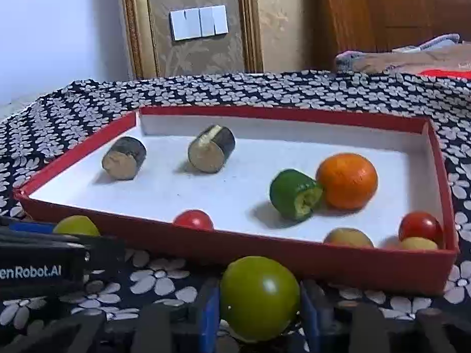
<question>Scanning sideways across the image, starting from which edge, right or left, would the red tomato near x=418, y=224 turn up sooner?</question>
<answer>right</answer>
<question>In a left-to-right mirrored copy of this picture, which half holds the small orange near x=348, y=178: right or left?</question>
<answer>left</answer>
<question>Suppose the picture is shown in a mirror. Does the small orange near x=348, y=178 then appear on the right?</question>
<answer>no</answer>
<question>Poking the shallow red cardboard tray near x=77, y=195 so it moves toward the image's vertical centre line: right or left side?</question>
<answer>left</answer>
